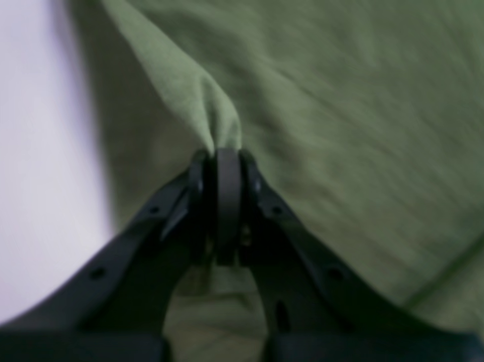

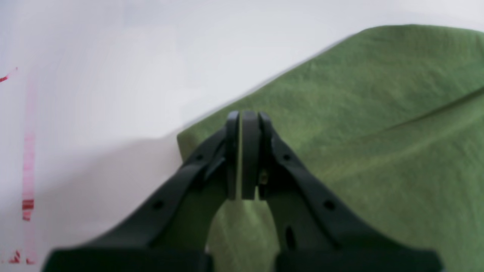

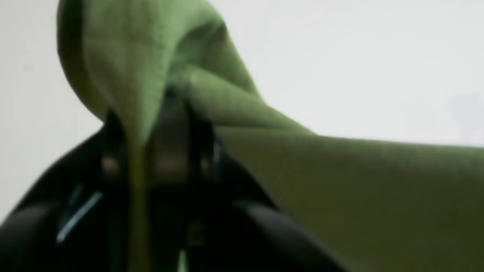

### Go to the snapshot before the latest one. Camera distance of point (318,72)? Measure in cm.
18

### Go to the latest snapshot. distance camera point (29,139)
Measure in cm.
51

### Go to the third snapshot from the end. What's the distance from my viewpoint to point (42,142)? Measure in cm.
16

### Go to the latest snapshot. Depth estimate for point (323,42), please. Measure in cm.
63

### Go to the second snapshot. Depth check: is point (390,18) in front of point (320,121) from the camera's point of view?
No.

